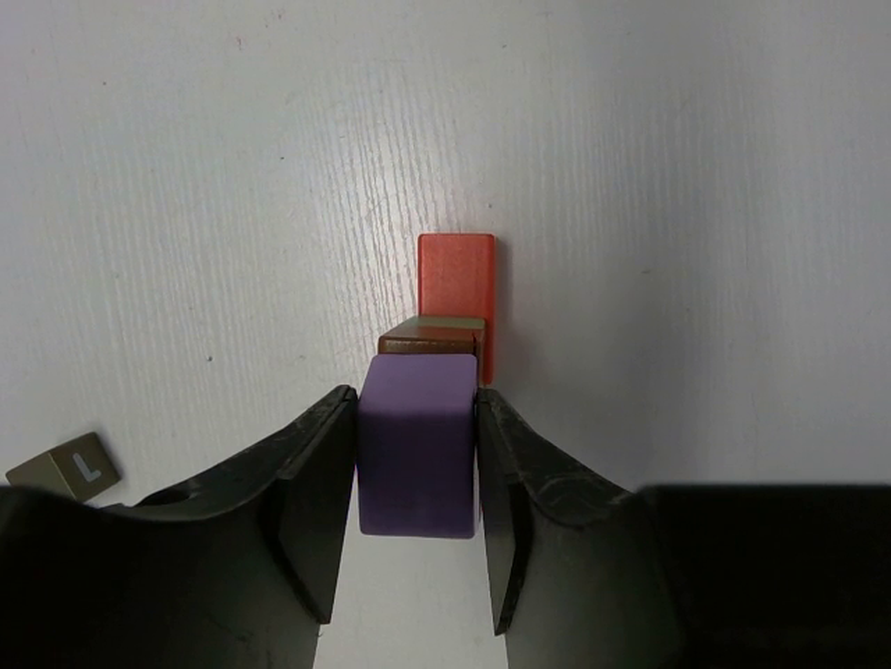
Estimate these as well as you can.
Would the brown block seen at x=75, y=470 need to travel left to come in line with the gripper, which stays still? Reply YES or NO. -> NO
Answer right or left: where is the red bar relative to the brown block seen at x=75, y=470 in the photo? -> right
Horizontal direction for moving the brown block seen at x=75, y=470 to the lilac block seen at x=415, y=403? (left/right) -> right
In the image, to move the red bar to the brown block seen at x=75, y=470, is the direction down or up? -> down
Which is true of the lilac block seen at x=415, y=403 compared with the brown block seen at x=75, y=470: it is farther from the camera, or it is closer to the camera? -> closer
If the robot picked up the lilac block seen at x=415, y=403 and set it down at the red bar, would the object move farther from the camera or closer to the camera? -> farther
